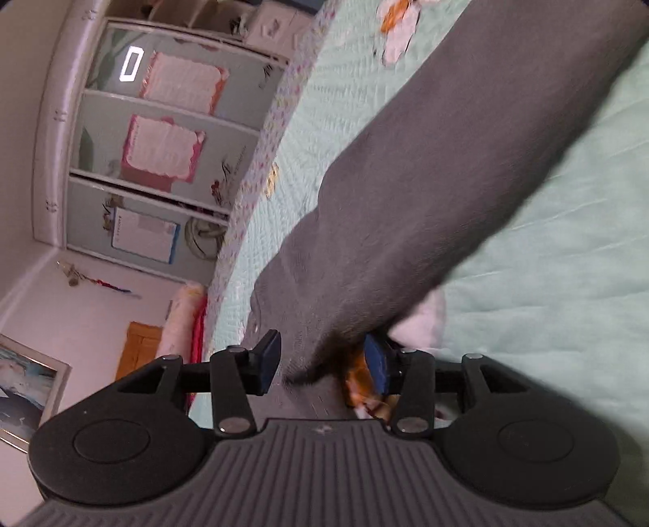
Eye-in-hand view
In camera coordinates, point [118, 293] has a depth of 2.13 m.
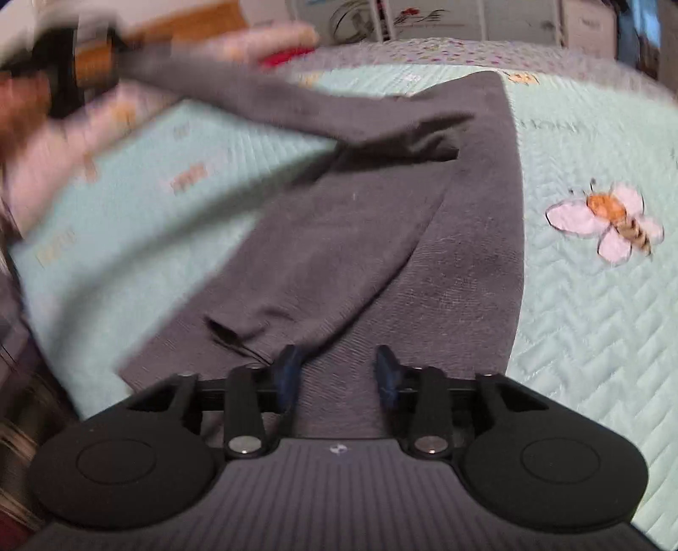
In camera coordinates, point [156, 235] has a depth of 0.35 m.
